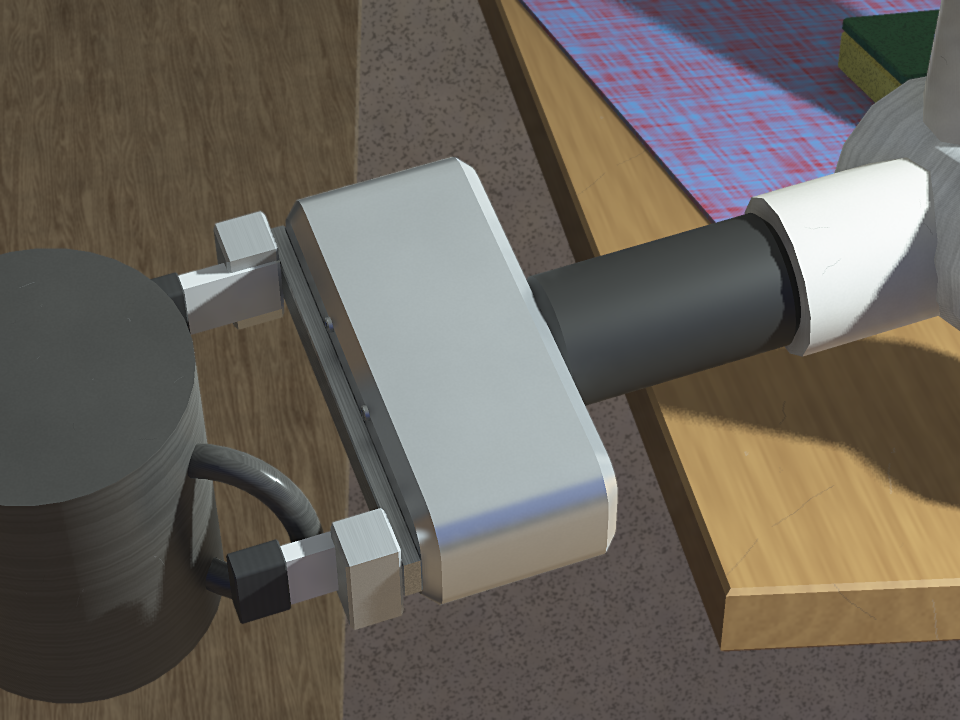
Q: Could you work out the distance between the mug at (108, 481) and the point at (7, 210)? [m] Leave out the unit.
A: 2.612
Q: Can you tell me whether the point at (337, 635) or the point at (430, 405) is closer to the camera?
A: point at (430, 405)
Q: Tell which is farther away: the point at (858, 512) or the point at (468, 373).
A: point at (858, 512)
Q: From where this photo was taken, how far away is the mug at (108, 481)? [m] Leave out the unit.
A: 0.780
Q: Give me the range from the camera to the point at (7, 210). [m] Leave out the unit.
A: 3.345
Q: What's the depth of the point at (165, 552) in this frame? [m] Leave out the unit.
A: 0.822
